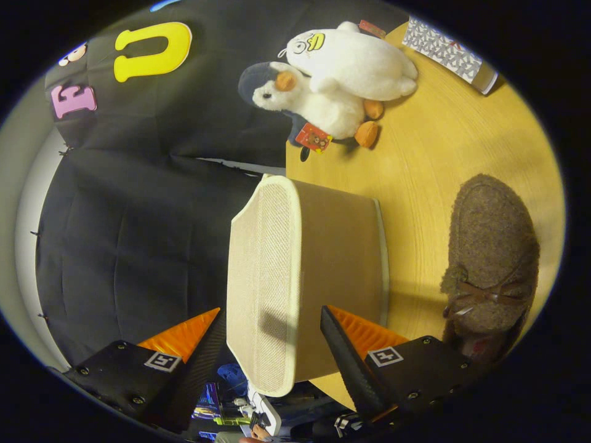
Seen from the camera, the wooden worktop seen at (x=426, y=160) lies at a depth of 21 cm.
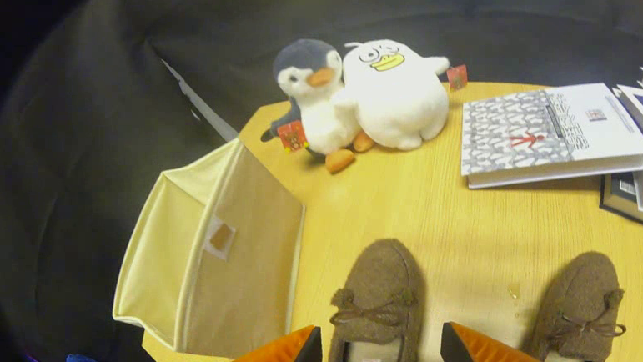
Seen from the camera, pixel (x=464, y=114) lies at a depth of 38 cm.
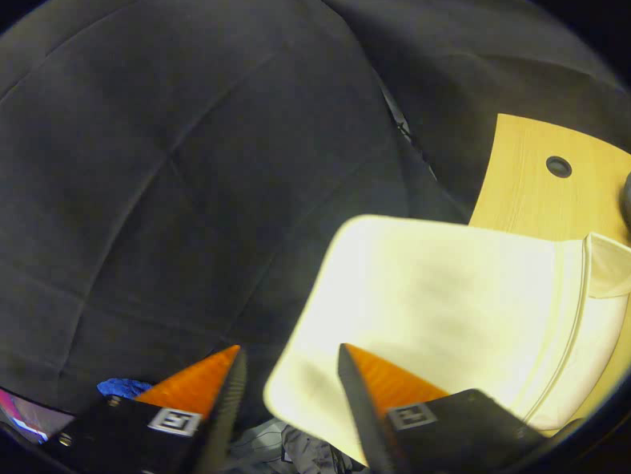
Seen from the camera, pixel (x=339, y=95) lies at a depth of 55 cm.
